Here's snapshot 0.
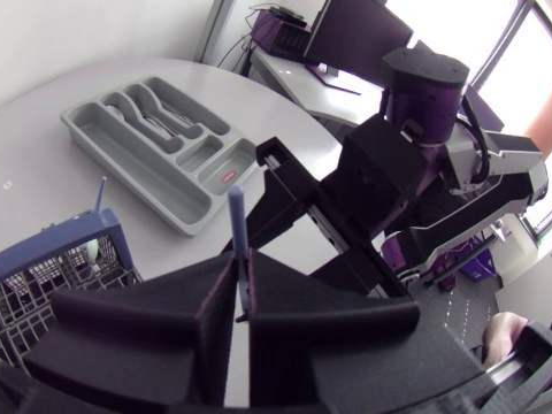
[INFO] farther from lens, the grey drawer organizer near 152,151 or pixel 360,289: grey drawer organizer near 152,151
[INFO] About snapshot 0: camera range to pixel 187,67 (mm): 752
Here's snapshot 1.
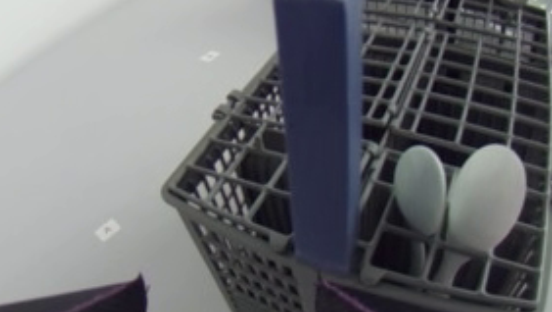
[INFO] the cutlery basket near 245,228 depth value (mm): 170
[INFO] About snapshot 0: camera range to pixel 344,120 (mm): 1017
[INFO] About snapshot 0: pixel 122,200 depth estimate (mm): 383
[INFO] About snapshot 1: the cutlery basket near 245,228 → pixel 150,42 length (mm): 421
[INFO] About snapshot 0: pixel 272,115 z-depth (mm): 762
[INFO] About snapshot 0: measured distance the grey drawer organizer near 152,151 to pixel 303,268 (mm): 344
